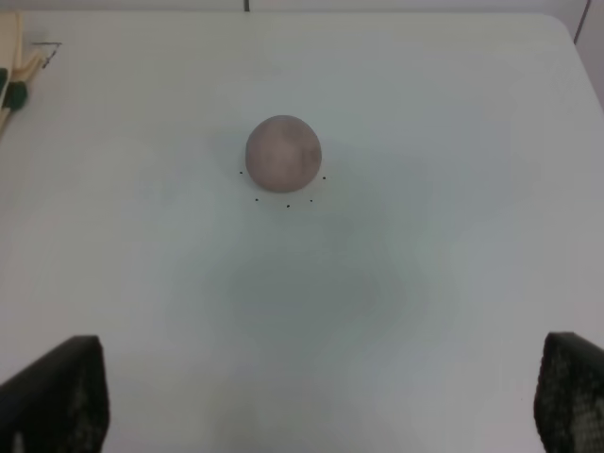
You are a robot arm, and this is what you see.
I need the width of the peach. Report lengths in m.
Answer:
0.065 meters
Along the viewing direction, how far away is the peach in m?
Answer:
0.477 meters
